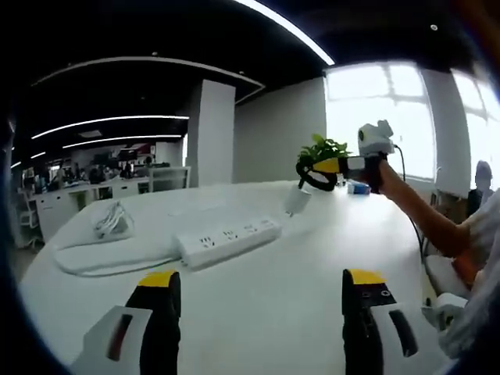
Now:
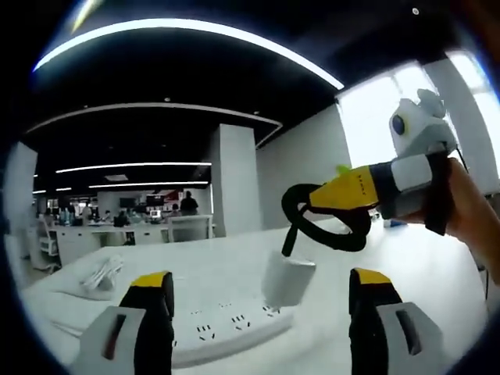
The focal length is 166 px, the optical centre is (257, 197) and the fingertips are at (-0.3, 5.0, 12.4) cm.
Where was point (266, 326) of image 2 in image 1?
[254, 235]
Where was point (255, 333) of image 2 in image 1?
[246, 240]
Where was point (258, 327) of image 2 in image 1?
[248, 236]
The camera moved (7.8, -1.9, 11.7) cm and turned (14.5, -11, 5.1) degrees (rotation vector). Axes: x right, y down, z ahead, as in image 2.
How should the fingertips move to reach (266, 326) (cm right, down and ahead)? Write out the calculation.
Same point in image 1: (254, 235)
Lens distortion: too large to triangulate
Depth by eye: about 15.7 cm
Right of the camera: about 1.1 cm
Down from the camera: about 15.6 cm
Offset = (right, down, depth) - fingertips = (1.1, 15.6, 15.7) - (-0.3, 5.0, 12.4) = (1.4, 10.6, 3.3) cm
Between the fingers? no
